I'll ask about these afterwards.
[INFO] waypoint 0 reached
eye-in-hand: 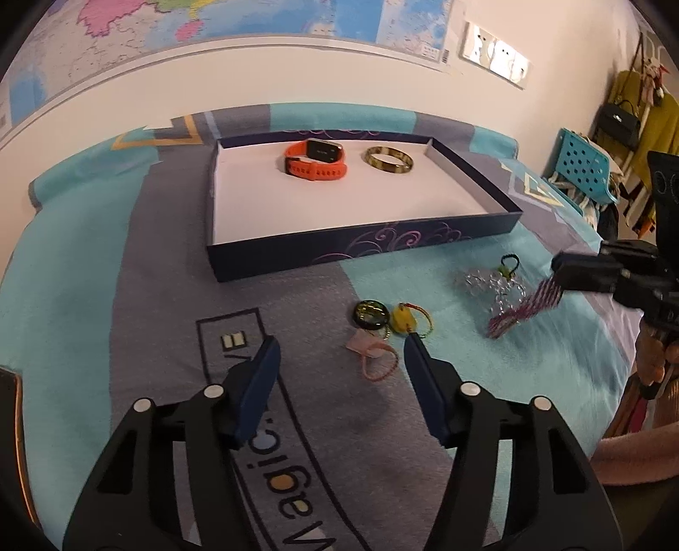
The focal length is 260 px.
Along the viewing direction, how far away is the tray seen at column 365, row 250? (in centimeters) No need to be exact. 18 cm
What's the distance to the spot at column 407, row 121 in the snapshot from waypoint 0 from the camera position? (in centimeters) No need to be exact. 39 cm
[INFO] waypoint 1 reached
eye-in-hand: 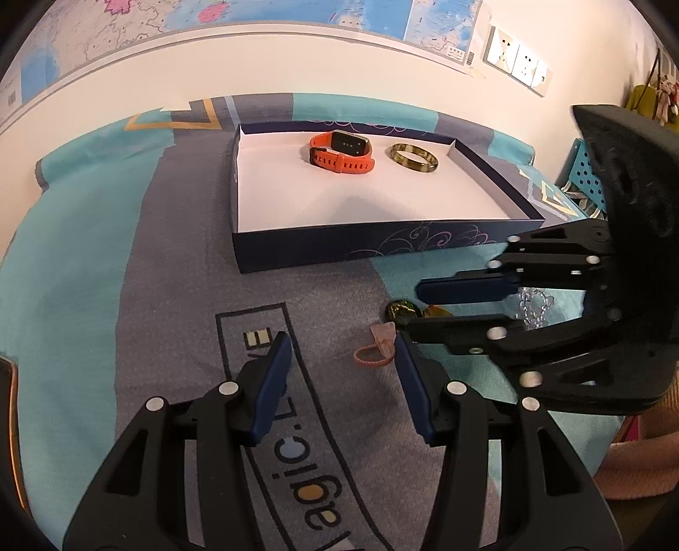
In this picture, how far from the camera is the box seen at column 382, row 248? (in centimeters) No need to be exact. 17 cm
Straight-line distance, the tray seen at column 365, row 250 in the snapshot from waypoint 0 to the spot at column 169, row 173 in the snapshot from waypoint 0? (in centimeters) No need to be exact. 24 cm
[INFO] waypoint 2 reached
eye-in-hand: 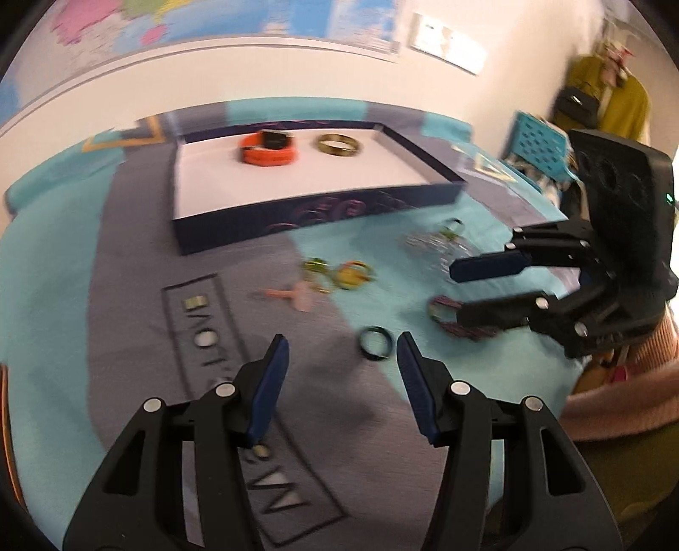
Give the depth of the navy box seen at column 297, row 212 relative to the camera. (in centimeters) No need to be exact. 19 cm
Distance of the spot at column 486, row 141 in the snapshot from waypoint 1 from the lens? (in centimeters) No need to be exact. 44 cm
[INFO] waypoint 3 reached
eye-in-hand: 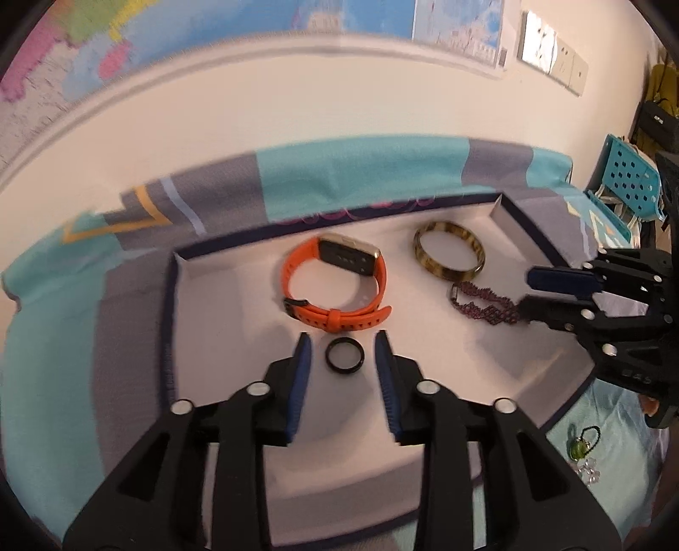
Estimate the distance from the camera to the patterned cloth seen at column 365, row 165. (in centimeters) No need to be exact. 25 cm
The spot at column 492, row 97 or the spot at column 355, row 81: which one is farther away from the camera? The spot at column 492, row 97
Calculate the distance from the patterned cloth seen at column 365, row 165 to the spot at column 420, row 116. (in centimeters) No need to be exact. 9 cm
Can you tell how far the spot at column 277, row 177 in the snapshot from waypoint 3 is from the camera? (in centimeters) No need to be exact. 23 cm
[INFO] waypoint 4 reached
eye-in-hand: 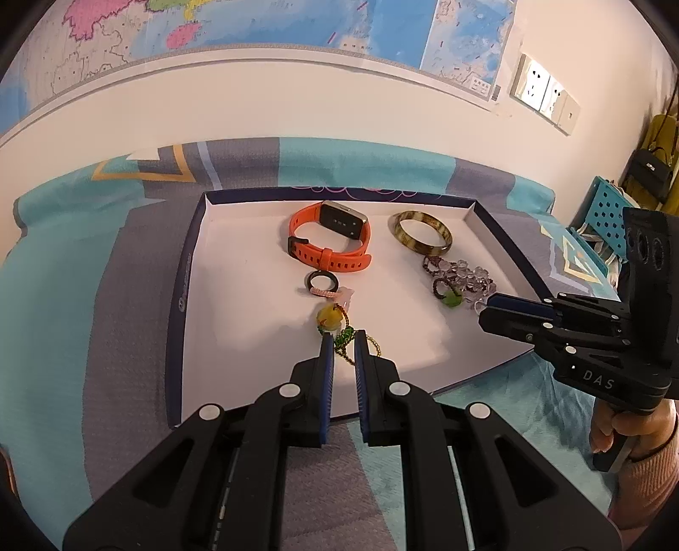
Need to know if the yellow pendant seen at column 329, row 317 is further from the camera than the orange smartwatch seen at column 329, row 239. No
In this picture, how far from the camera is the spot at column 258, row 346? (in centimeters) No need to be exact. 15 cm
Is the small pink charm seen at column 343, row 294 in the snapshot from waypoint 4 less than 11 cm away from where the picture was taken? No
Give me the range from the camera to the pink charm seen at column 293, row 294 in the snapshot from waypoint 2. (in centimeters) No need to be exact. 16 cm
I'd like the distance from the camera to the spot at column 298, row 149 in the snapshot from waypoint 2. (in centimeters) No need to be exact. 30 cm
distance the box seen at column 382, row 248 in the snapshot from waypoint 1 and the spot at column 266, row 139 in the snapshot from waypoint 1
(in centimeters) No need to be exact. 19 cm
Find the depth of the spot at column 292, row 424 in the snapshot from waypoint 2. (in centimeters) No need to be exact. 11 cm
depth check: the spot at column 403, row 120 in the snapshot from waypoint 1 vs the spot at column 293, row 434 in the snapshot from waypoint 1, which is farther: The spot at column 403, row 120 in the snapshot from waypoint 1
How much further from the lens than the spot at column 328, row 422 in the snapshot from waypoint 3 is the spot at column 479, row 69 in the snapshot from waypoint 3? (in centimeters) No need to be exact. 9 cm
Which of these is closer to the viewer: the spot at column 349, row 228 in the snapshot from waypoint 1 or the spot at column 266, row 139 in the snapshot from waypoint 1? The spot at column 349, row 228 in the snapshot from waypoint 1
